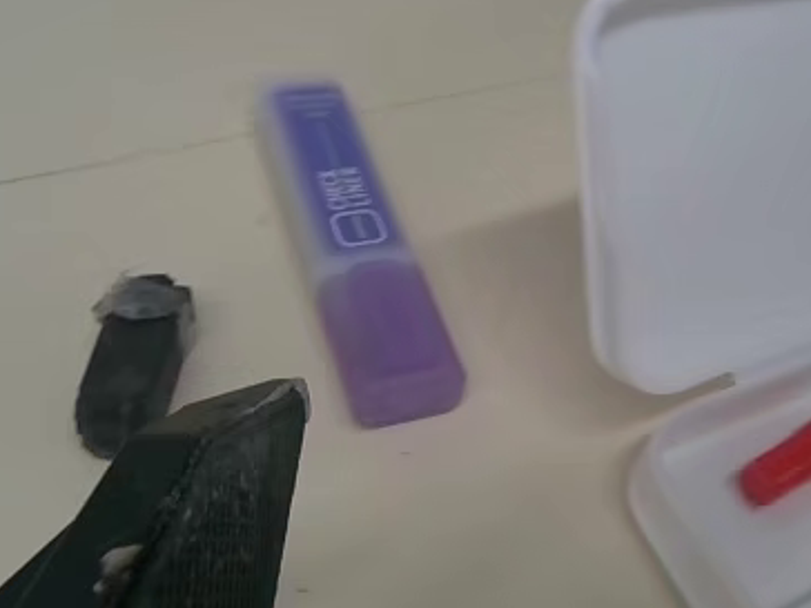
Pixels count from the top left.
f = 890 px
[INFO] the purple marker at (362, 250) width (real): 2.5 centimetres.
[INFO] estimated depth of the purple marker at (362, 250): 21.5 centimetres.
